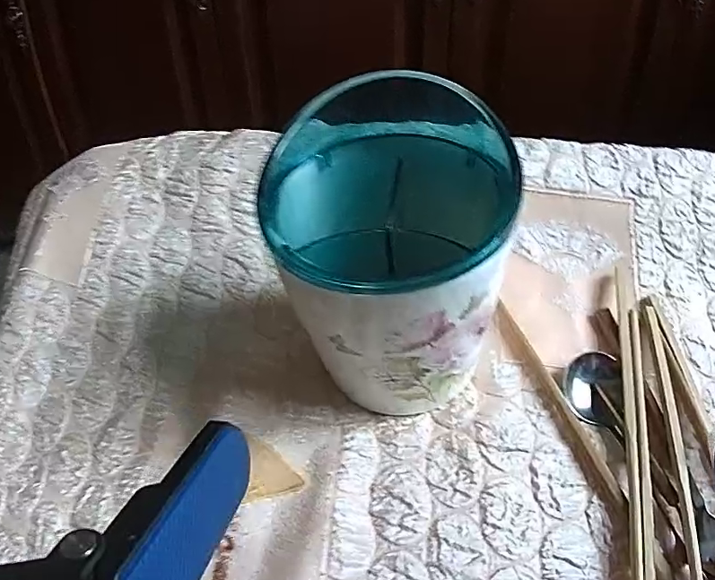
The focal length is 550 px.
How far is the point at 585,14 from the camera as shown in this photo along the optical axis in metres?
0.772

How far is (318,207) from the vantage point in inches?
11.05

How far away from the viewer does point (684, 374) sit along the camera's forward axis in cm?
28.2

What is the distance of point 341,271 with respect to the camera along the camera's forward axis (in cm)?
26.0

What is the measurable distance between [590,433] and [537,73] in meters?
0.766

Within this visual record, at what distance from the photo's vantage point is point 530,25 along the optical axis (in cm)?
80.2

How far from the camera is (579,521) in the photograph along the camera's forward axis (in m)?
0.241

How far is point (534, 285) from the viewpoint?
0.347 metres

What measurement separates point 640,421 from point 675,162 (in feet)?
0.686

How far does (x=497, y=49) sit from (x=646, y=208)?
0.606 m

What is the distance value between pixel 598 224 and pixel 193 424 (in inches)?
11.57

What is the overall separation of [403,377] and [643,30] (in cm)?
83.5

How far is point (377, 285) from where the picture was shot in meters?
0.211

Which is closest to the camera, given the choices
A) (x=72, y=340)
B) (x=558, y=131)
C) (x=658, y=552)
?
(x=658, y=552)

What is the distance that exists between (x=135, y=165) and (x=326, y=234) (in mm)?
223

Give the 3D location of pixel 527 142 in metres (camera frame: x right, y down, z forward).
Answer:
(0.121, -0.108, 0.377)

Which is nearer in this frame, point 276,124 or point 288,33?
point 288,33

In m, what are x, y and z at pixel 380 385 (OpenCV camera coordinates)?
(0.011, 0.048, 0.274)

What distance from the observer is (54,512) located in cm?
26.6

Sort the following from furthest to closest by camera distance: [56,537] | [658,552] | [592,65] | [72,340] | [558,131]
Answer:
[558,131] → [592,65] → [72,340] → [56,537] → [658,552]

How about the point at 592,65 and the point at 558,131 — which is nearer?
the point at 592,65

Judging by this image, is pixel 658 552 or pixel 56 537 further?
pixel 56 537

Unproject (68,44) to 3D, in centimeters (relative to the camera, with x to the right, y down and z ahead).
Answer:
(-57.8, -44.6, 87.6)
